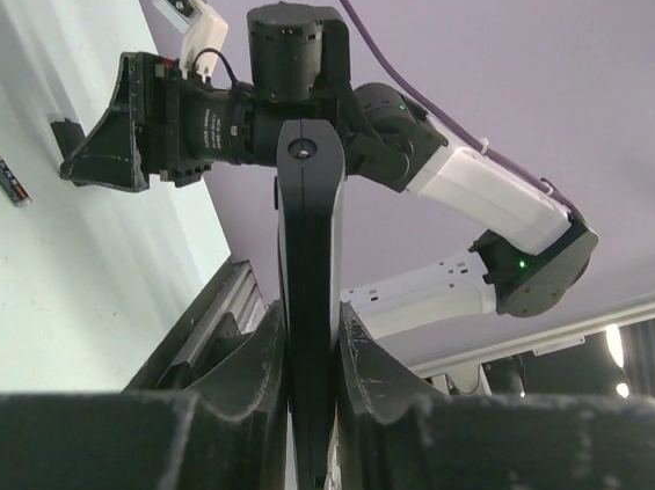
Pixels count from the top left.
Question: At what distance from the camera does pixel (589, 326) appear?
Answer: Maybe 86.0 cm.

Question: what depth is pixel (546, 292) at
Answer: Looks like 48.3 cm.

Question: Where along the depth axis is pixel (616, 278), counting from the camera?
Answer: It's roughly 85.5 cm from the lens.

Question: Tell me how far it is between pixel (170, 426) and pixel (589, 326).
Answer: Roughly 97.6 cm in a straight line.

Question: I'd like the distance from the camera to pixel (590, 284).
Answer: It's about 85.8 cm away.

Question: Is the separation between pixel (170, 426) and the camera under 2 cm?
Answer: No

